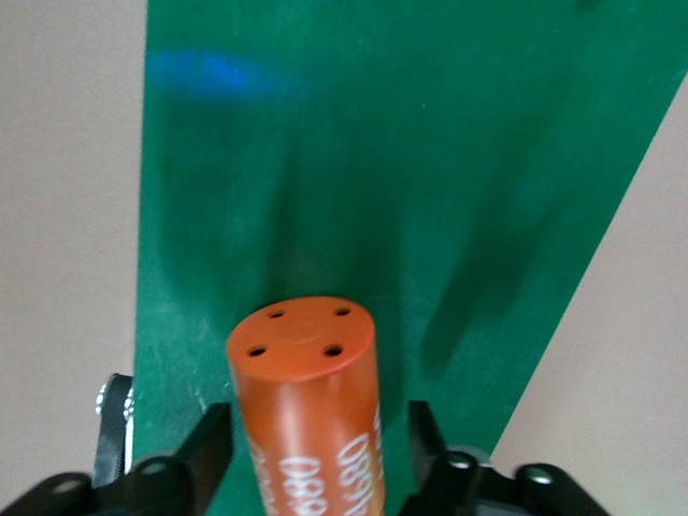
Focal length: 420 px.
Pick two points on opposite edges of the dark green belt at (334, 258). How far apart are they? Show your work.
Real span ~ 14.9 cm
Endpoints: (139, 258), (590, 258)
Span in the image = 590 - 139 = 451 px
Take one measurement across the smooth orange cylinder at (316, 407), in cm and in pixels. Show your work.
Real span ~ 4.3 cm
Endpoints: (241, 412), (379, 404)
Span in the image = sqrt((379 - 241)**2 + (412 - 404)**2) = 138 px
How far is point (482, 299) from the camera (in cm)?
14.5
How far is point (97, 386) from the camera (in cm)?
24.1
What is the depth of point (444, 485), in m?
0.10
